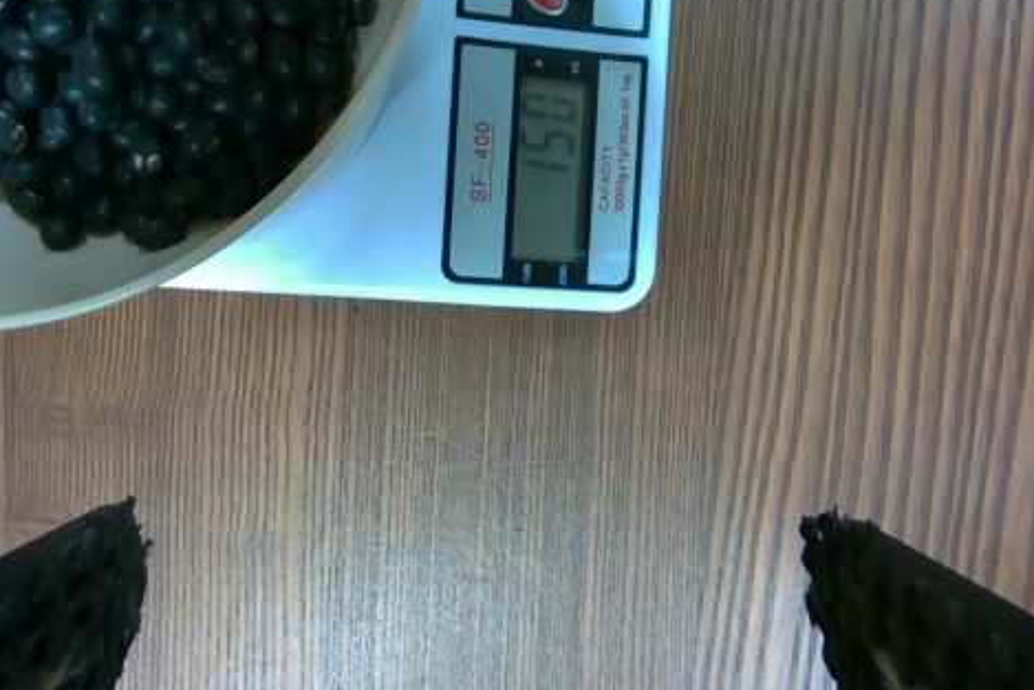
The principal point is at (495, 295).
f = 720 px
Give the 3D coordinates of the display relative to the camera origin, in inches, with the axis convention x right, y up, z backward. [0.6, 0.8, -7.9]
